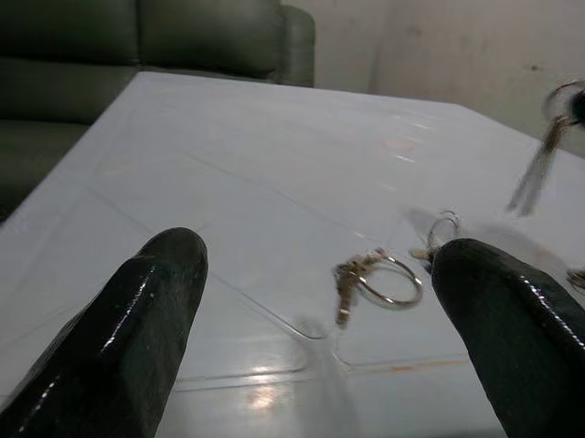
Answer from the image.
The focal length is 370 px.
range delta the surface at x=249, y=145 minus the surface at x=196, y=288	0.329m
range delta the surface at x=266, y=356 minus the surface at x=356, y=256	-0.079m
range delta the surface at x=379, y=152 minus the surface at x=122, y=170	0.154m
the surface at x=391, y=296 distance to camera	0.211m
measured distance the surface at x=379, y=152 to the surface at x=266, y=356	0.357m
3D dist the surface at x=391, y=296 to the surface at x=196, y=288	0.145m
